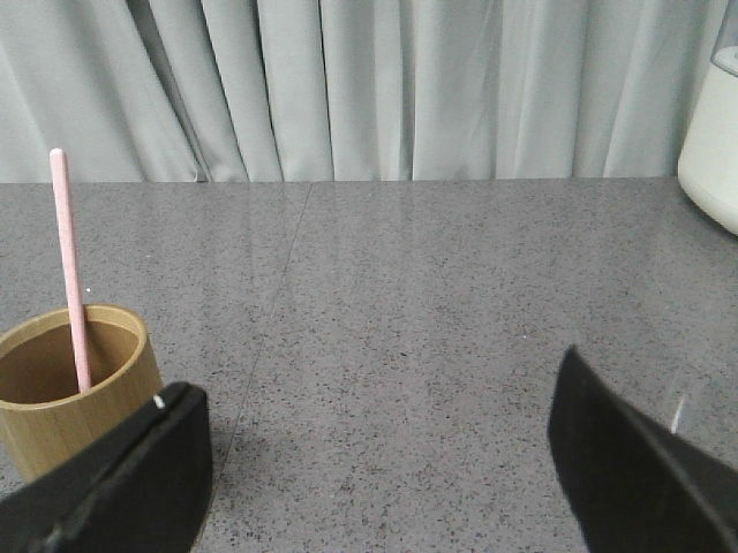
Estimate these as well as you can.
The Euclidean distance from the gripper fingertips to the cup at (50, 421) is 21.3 cm.
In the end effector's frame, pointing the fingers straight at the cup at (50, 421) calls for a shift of 14.9 cm to the left and 9.0 cm down.
